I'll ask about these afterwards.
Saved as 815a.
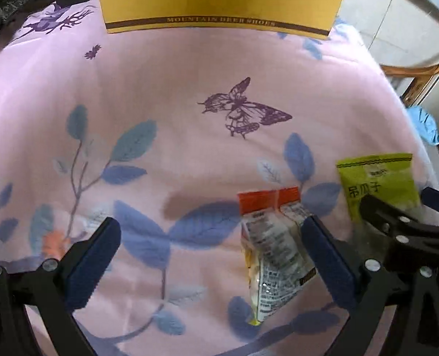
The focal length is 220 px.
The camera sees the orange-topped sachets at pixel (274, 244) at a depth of 11cm.
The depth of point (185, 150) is 16cm.
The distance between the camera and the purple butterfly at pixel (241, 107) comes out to 19cm.
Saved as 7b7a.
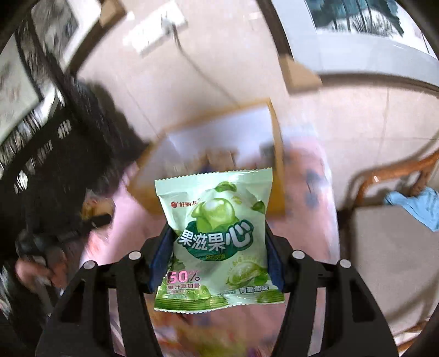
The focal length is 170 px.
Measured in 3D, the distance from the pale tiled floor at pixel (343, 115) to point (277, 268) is 48cm.
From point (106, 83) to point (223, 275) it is 68cm.
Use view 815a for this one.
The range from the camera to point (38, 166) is 14cm.
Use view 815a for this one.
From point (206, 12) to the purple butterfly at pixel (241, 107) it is 15cm.
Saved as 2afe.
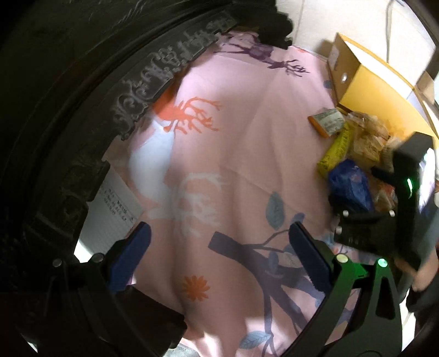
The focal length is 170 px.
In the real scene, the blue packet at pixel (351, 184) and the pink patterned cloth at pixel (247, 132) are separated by 16cm, point to point.
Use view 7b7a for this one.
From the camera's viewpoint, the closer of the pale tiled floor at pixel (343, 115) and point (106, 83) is the pale tiled floor at pixel (343, 115).
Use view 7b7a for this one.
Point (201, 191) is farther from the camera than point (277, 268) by 2cm.
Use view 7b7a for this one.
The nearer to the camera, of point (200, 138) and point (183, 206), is point (183, 206).
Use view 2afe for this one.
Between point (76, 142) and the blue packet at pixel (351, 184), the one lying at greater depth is the blue packet at pixel (351, 184).
